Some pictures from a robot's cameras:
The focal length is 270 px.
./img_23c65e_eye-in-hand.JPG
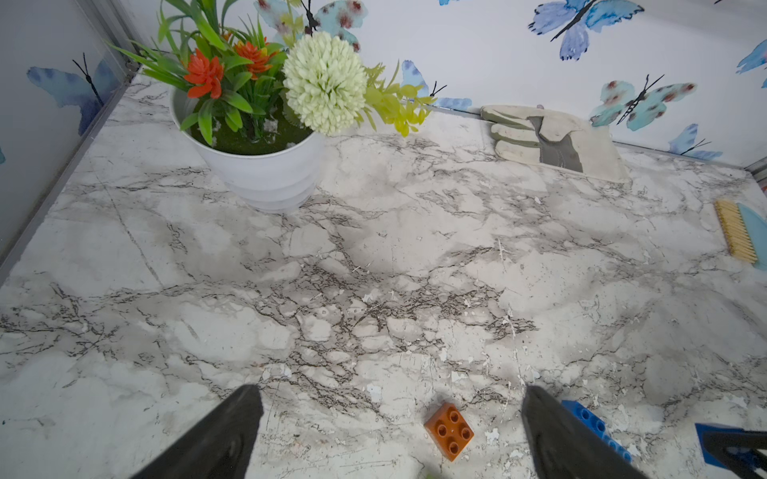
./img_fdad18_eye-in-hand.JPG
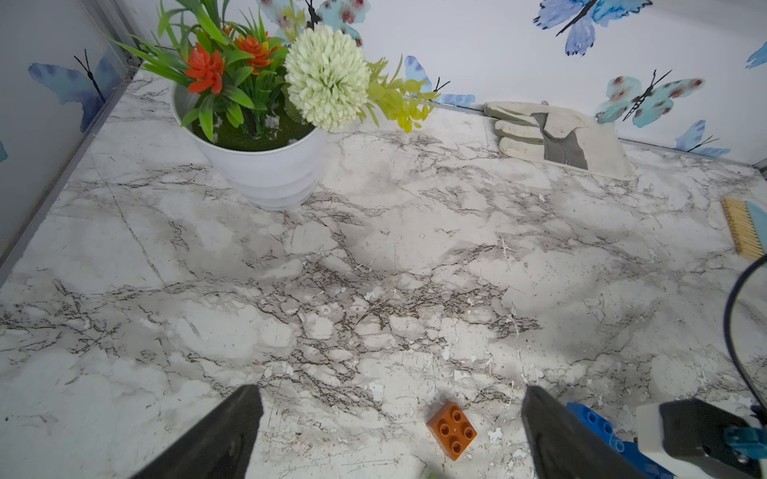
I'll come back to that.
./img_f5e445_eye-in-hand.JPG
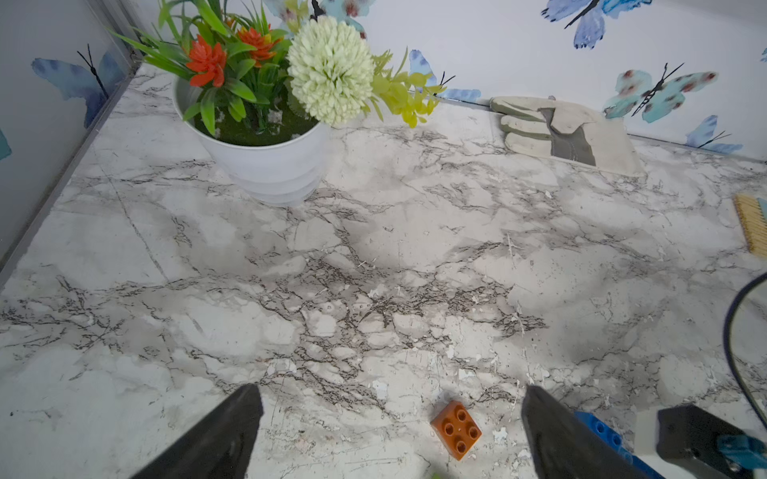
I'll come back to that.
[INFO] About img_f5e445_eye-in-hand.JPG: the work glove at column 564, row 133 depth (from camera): 436 mm
